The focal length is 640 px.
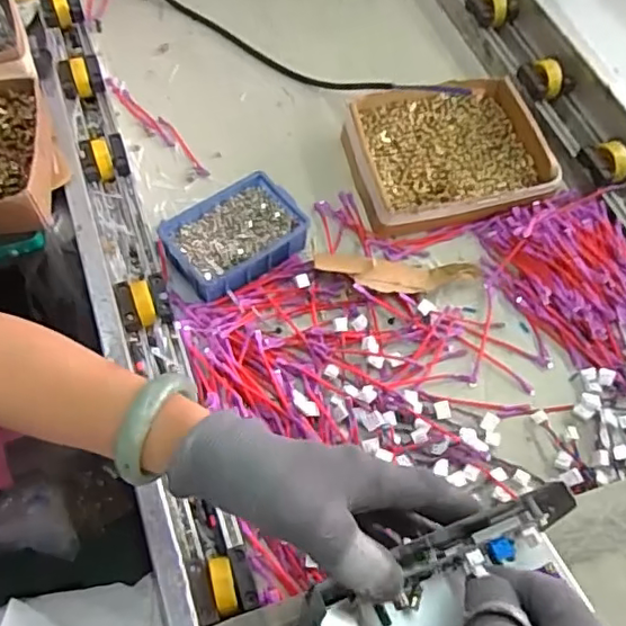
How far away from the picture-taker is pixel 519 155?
2.666ft

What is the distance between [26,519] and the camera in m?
1.184

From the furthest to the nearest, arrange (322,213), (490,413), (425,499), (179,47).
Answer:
1. (179,47)
2. (322,213)
3. (490,413)
4. (425,499)

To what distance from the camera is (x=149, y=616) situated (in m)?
0.575

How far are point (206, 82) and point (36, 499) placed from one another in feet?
2.747

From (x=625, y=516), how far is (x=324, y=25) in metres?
0.898

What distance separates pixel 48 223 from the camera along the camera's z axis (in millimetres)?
663

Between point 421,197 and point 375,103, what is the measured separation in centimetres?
16.0

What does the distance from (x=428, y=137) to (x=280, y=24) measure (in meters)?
0.451

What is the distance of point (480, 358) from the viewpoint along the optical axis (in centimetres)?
69.4

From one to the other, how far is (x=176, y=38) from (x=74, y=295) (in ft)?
1.544

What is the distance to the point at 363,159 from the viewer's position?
2.643 feet

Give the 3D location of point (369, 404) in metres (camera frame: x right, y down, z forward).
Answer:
(0.056, 0.093, 0.642)

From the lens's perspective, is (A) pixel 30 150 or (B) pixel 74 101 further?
(B) pixel 74 101

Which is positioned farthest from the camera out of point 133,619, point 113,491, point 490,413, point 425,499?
point 113,491

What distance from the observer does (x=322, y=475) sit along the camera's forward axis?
1.085ft

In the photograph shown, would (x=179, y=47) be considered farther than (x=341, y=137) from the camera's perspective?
Yes

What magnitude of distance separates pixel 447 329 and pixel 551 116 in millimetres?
341

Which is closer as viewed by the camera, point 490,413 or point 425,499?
point 425,499

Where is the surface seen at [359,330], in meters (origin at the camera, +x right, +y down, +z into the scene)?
(0.050, 0.020, 0.702)

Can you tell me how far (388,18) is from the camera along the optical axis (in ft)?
3.497

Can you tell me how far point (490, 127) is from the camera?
83.8 centimetres

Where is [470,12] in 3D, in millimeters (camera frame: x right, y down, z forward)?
(216, -416, 946)
